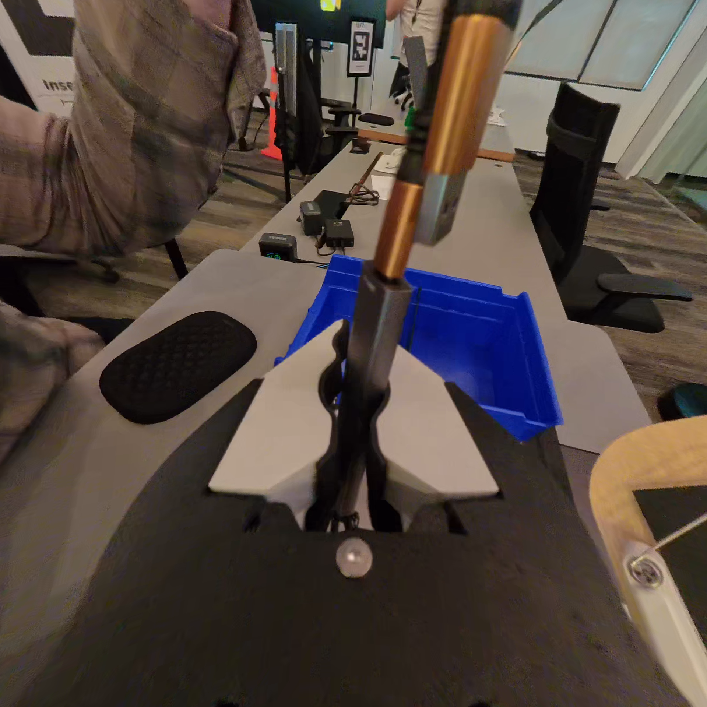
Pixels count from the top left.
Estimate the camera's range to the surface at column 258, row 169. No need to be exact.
Approx. 3.0 m.

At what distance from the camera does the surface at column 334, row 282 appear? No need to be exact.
Approx. 0.5 m.

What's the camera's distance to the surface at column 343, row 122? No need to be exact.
Approx. 2.3 m.

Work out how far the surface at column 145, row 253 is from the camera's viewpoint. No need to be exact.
Approx. 1.8 m.

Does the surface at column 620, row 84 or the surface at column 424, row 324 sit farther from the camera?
The surface at column 620, row 84.

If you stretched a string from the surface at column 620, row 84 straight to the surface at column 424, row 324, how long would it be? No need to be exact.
Approx. 5.2 m.

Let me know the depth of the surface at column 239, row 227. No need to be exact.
Approx. 2.2 m.

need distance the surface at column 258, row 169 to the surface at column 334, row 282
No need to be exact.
Approx. 3.2 m.

